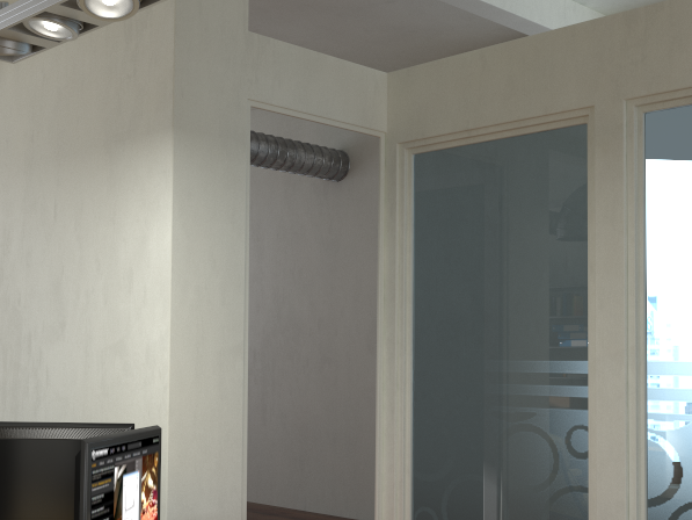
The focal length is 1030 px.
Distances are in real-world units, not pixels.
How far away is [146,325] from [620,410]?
2507 mm

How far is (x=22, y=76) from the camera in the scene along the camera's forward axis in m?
6.49

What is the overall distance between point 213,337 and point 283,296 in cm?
576

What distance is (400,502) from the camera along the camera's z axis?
256 inches

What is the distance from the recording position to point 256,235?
11.7m

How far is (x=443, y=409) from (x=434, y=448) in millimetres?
253

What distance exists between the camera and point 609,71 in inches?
231

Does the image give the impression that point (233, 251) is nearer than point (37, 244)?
Yes

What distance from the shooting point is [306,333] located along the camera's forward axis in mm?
11050

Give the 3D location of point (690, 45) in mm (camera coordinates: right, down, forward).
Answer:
(1678, -1058, 5593)

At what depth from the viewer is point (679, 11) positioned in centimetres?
564

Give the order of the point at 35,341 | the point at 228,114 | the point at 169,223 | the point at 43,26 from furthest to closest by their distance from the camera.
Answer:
the point at 35,341 → the point at 228,114 → the point at 169,223 → the point at 43,26

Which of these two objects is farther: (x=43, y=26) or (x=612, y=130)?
(x=612, y=130)

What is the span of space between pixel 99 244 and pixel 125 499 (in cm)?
279

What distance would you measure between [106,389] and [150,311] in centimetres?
58

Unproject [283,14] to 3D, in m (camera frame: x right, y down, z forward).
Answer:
(-0.53, -2.04, 8.71)

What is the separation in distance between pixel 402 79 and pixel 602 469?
105 inches

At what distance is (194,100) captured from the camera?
556 cm

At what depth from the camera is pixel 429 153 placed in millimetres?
6668

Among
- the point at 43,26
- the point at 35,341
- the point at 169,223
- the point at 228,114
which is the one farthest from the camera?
the point at 35,341

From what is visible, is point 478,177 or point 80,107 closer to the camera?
point 80,107

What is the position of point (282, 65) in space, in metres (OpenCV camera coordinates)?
(-0.38, -1.13, 6.10)

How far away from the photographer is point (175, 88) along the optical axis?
5.46 metres
